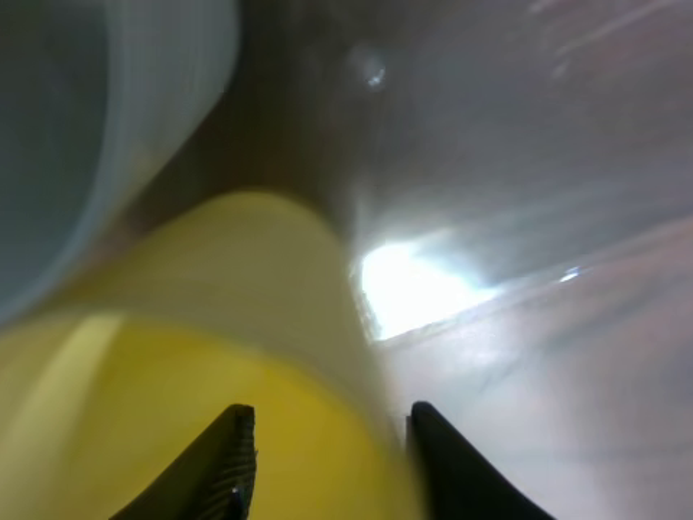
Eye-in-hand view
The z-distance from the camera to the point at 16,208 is 0.142 metres.
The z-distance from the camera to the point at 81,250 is 0.148 metres.
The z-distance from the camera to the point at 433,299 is 0.155 metres.
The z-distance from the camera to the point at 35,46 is 0.121 metres.
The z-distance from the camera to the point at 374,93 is 0.127 metres.
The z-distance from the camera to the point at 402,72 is 0.124 metres.
